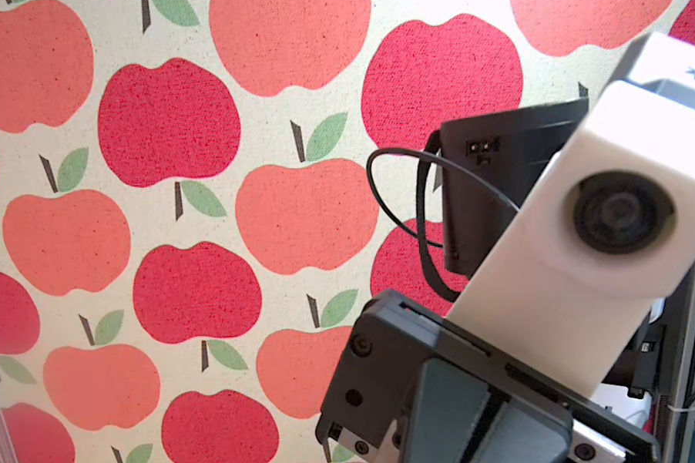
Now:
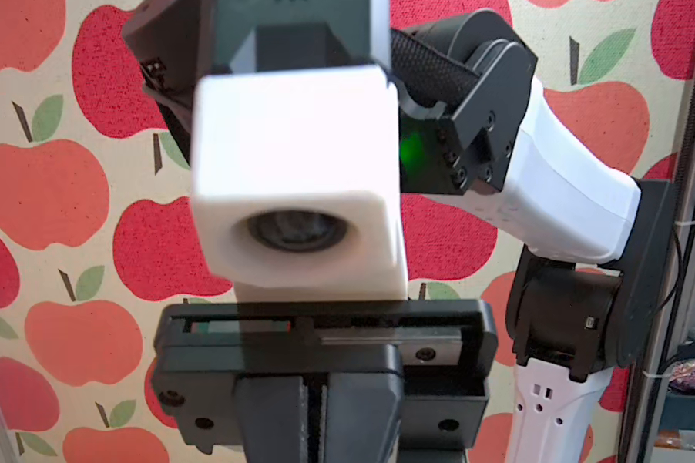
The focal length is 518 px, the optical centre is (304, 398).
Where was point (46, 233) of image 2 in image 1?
[68, 279]
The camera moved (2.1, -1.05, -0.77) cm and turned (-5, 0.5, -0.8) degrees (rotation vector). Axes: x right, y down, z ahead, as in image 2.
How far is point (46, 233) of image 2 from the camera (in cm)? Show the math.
In image 1: (68, 279)
Lens distortion: small, but non-square pixels can throw off triangulation
Depth by eye: about 74.3 cm
